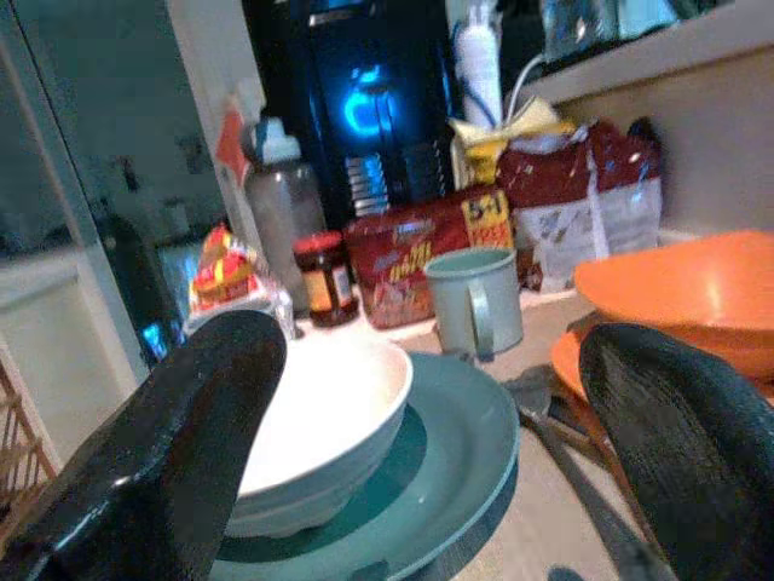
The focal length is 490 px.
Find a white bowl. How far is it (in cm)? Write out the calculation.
Position in the image: (315, 424)
Endpoints: (292, 534), (358, 340)
Apparent span = sqrt((358 - 292)**2 + (534 - 340)**2) = 205 px
Actual span ~ 12.5 cm
Depth = focal length * actual span / apparent span = 490 * 12.5 / 205 = 29.9 cm
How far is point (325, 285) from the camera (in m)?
0.579
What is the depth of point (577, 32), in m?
0.708
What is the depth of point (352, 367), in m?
0.319
